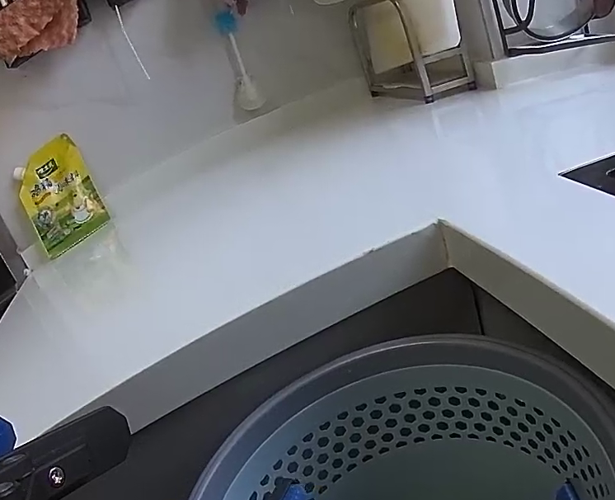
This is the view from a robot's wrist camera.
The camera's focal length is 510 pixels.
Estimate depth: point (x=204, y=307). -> Roughly 34.2 cm from the viewpoint.
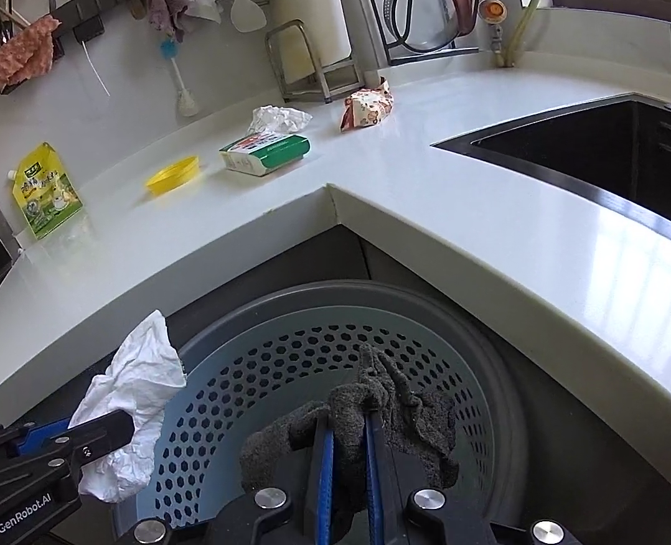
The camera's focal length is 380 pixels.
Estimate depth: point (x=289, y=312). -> Roughly 30.4 cm from the viewpoint.
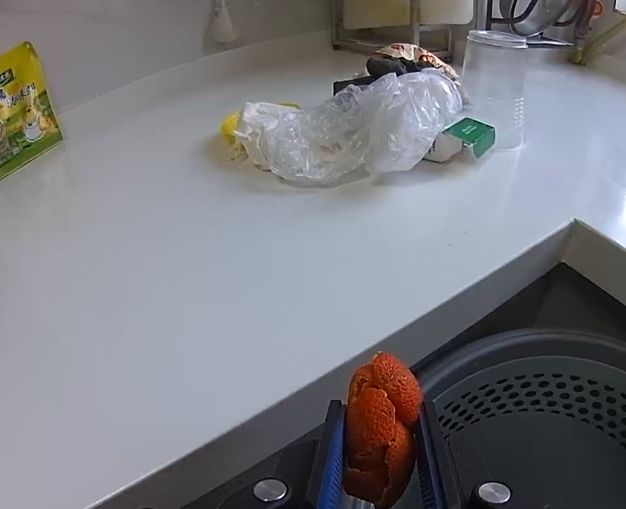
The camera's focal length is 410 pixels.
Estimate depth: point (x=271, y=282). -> Roughly 21.1 cm from the viewpoint.
